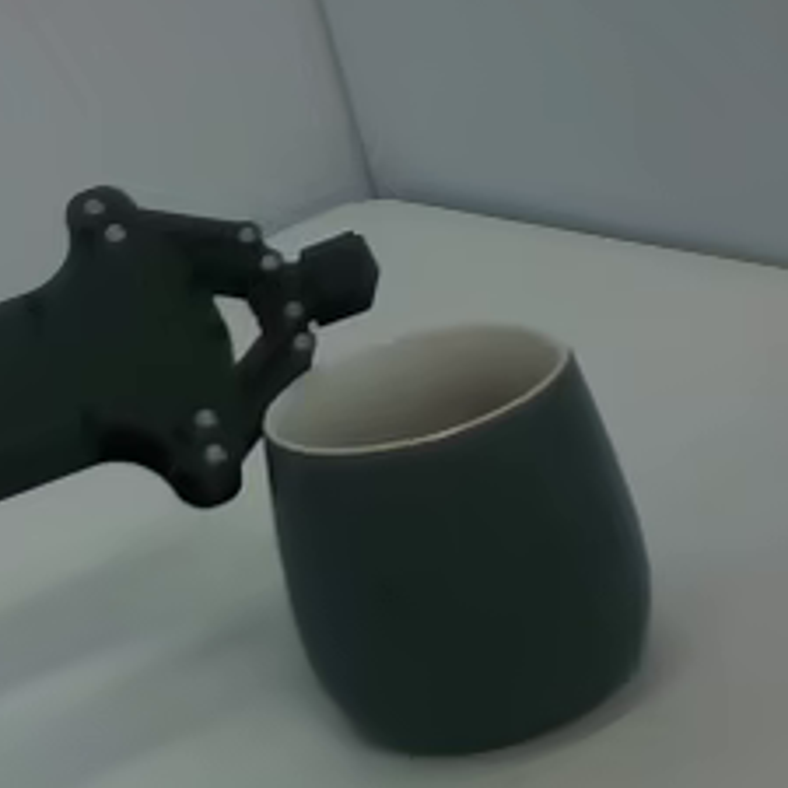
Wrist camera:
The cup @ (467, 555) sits 506 millimeters from the camera.
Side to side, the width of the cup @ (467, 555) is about 89 millimeters.
